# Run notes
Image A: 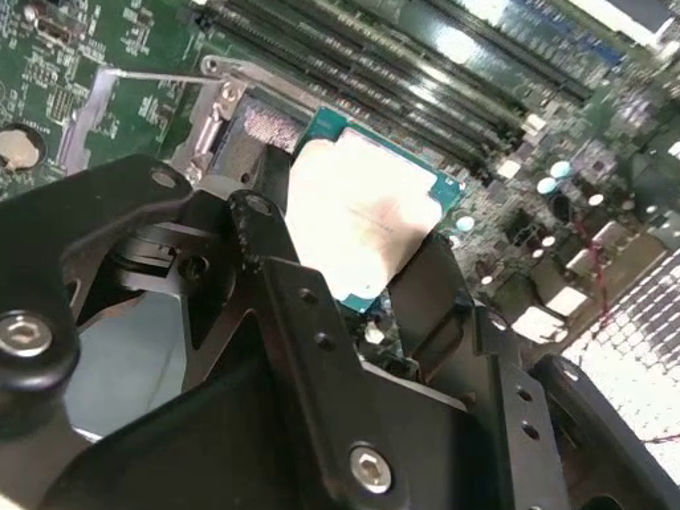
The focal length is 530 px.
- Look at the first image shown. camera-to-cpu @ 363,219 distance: 0.140m
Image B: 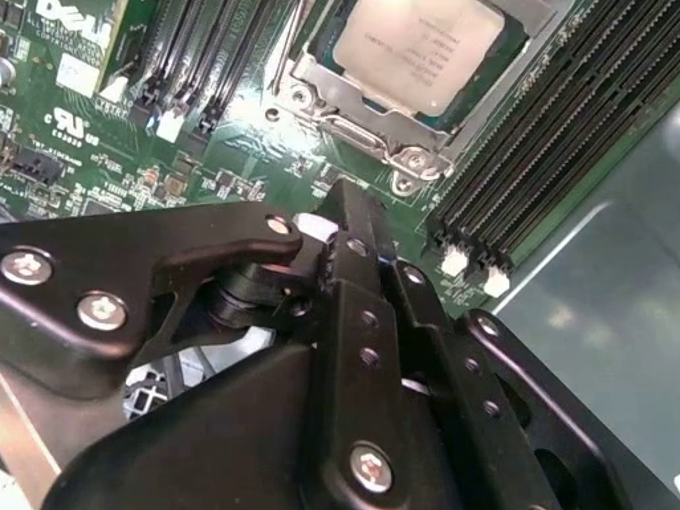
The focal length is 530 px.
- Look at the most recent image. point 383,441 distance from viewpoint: 0.068m
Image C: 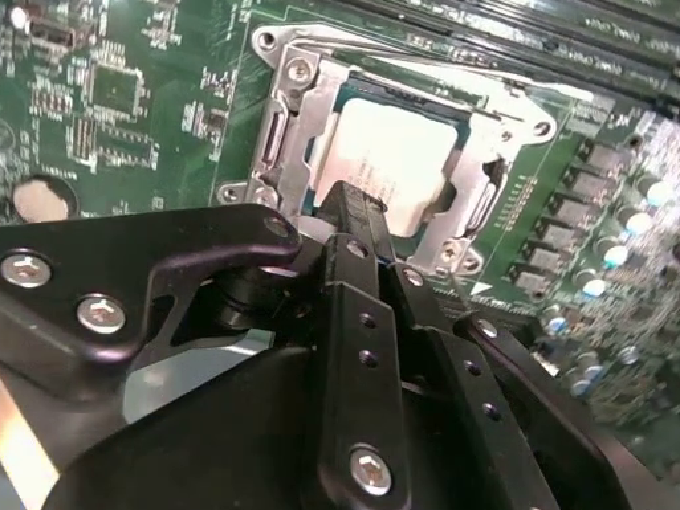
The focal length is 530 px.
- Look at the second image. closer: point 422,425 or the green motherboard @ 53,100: Point 422,425
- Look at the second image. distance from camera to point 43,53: 0.174m
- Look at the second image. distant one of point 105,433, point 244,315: Point 244,315
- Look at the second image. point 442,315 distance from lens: 0.118m
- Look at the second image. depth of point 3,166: 0.199m
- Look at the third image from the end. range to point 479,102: 0.233m
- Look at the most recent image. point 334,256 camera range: 0.117m
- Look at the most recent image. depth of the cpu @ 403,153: 0.174m
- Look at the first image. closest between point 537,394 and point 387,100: Point 537,394
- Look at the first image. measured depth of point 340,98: 0.232m
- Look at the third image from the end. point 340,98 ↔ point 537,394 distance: 0.168m
